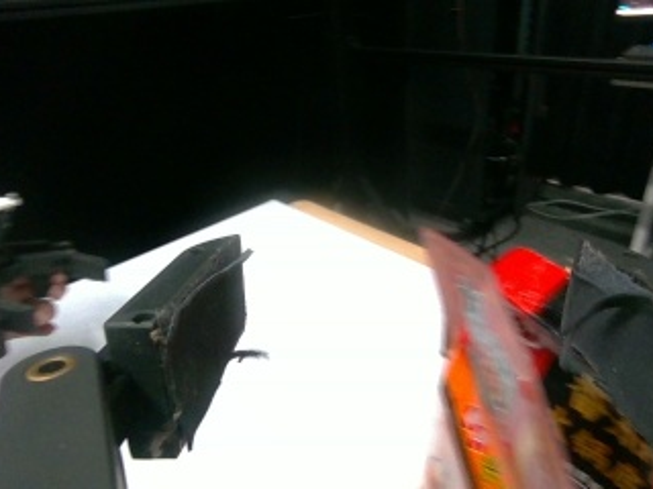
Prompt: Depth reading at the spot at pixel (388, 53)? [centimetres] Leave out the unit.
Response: 140

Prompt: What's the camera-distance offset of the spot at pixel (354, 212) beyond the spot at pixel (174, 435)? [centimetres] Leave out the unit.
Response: 182

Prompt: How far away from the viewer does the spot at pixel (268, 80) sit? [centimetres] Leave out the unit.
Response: 152

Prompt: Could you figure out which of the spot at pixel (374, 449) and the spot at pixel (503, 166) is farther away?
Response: spot at pixel (503, 166)

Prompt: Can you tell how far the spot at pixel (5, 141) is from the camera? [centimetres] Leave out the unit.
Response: 110

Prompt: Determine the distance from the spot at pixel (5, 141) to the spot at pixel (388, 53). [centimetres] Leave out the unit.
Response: 107

